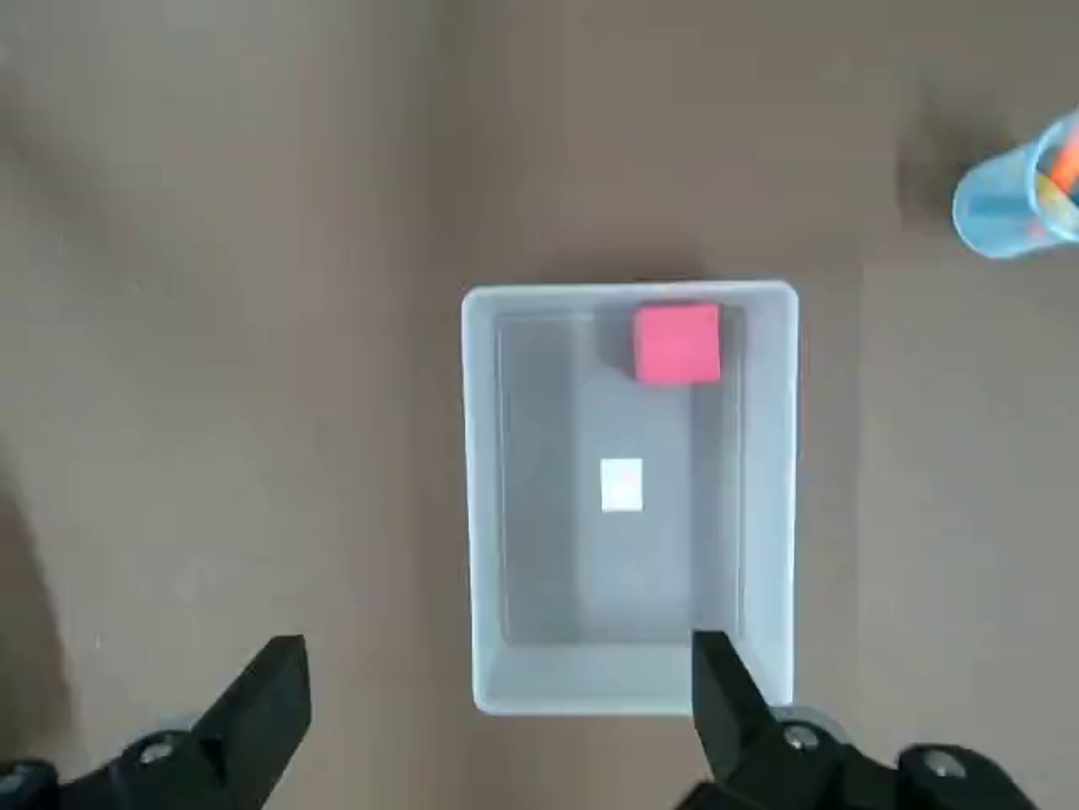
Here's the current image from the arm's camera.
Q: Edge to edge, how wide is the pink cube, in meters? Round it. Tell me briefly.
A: 0.06 metres
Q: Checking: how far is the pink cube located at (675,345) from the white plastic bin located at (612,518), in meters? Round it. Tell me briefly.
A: Somewhere around 0.17 metres.
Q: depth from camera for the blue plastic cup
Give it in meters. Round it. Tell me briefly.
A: 0.48 metres or so.
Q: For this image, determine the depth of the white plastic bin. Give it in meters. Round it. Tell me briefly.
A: Close to 0.58 metres.
